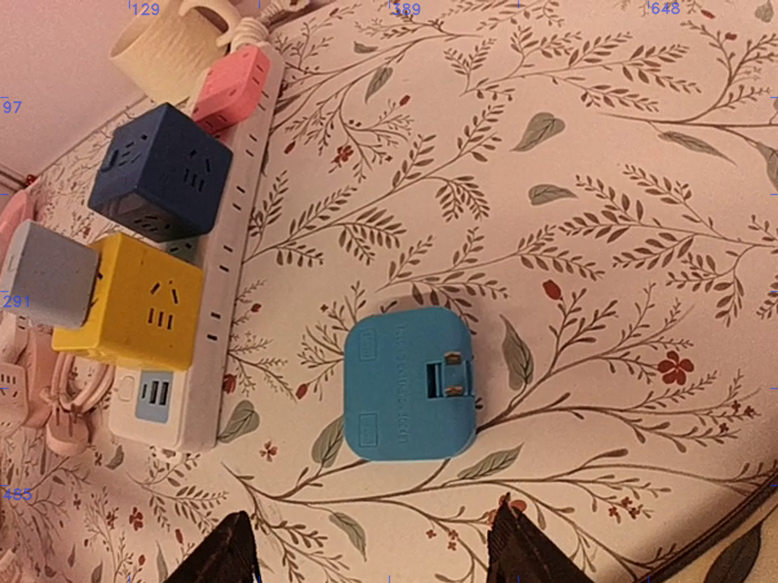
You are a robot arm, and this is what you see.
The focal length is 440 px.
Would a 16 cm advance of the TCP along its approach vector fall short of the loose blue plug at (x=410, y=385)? No
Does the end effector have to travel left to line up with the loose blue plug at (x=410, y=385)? No
